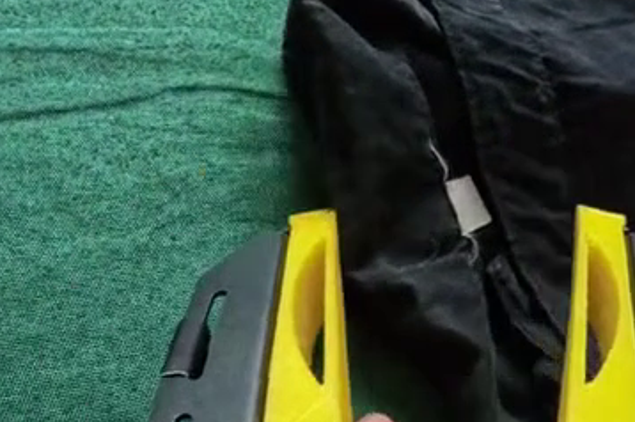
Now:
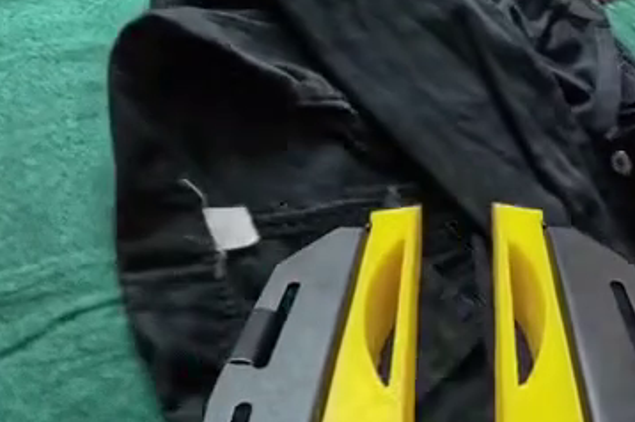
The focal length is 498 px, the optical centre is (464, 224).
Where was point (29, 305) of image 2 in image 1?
[143, 66]
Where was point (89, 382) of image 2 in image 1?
[189, 161]
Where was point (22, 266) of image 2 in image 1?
[145, 28]
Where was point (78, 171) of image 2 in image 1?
out of view
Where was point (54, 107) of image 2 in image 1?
out of view
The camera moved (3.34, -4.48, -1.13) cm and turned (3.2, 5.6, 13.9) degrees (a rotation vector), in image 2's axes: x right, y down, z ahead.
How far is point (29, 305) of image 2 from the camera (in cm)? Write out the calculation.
Match in image 1: (143, 66)
Lens distortion: too large to triangulate
Depth ~ 13.8 cm
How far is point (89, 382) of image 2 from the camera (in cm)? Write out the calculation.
Match in image 1: (189, 161)
Lens distortion: too large to triangulate
Depth ~ 13.9 cm
